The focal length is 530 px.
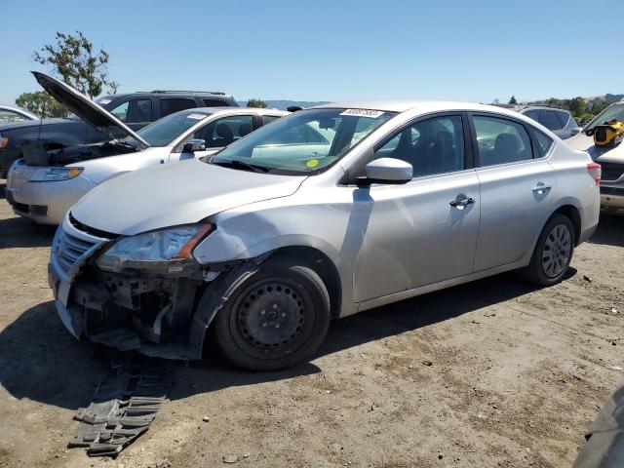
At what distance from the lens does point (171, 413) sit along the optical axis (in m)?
2.93

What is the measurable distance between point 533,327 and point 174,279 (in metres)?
2.89

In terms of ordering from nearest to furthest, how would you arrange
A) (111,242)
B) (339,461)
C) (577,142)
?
(339,461) → (111,242) → (577,142)

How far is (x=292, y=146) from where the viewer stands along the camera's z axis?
4160 mm

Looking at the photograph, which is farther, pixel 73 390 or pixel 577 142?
pixel 577 142

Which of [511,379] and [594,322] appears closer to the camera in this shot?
[511,379]

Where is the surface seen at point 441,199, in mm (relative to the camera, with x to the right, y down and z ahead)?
(963, -258, 3971)

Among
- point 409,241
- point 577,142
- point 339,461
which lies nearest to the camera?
point 339,461

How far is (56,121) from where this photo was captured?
8.62m

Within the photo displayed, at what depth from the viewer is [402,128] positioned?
154 inches

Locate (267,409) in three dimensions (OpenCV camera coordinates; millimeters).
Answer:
(-250, 988, 3006)

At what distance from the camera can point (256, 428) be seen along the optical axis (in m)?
2.83

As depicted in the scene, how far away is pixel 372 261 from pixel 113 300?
1.68 m

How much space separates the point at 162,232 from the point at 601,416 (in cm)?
233

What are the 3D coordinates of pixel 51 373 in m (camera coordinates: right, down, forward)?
(-1.61, 0.86, 3.29)

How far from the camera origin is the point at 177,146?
658cm

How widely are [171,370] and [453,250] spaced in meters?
2.23

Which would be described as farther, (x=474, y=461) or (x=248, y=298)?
(x=248, y=298)

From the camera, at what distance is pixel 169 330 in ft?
10.5

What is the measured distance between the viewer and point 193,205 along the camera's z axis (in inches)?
125

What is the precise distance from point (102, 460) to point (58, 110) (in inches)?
624

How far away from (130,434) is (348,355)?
1.55m

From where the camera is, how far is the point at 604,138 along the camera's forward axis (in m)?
7.84
